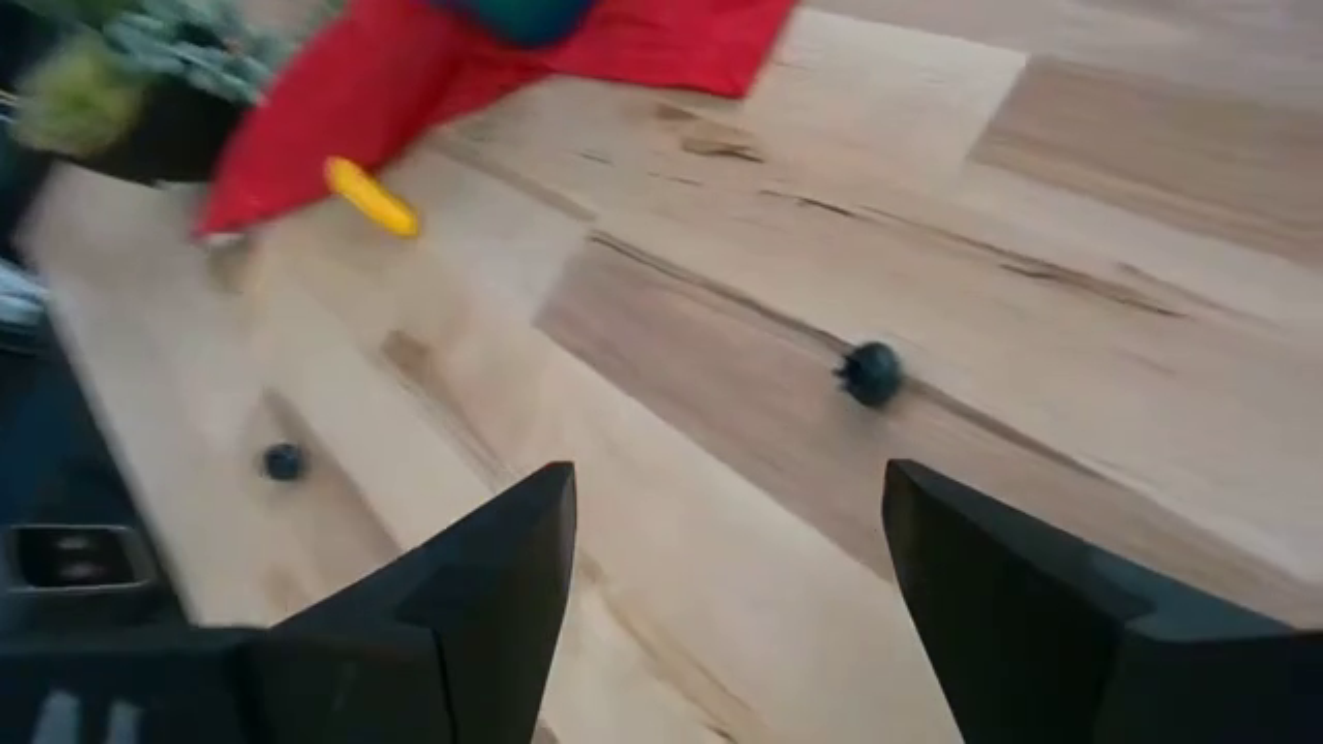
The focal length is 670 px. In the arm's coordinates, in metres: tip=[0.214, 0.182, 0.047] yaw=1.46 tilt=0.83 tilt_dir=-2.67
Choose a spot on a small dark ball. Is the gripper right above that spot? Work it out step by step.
Small dark ball: at (871, 373)
Spot straight below the gripper: (850, 517)
Gap right in the picture ≈ 0.011 m
Gap up in the picture ≈ 0.031 m
Picture right, in the arm's axes = (cos(yaw), sin(yaw)) = (cos(1.46), sin(1.46)) = (0.111, 0.994)
Picture up, in the arm's axes = (-sin(yaw), cos(yaw)) = (-0.994, 0.111)
Move = gap right × picture right + gap up × picture up = 0.011 × (0.111, 0.994) + 0.031 × (-0.994, 0.111) = (-0.030, 0.014) m
Goal = tip + move = (0.214, 0.182) + (-0.030, 0.014) = (0.184, 0.196) m
Length of the move = √((-0.030)² + 0.014²) = 0.033 m
Lined up (within 0.02 m)? 0.033 ≥ 0.02, so no
